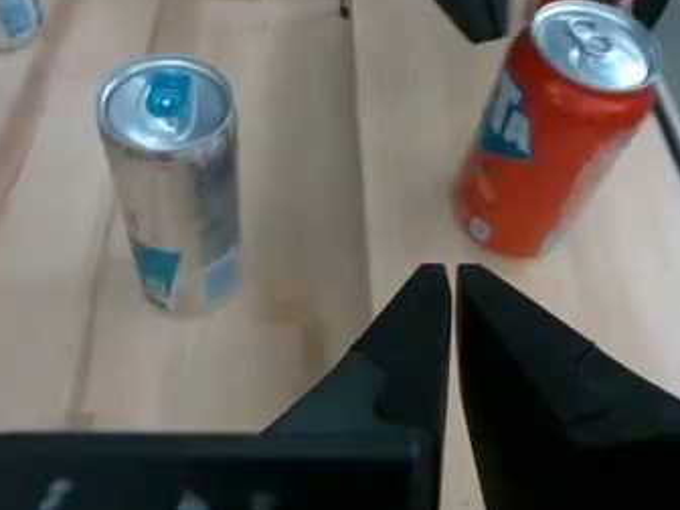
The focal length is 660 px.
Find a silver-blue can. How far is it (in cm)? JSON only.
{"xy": [168, 118], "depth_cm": 25.0}
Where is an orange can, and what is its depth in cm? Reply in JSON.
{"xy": [573, 98], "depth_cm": 25.1}
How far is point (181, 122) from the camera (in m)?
0.25
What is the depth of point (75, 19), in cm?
45.8
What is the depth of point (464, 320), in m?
0.09
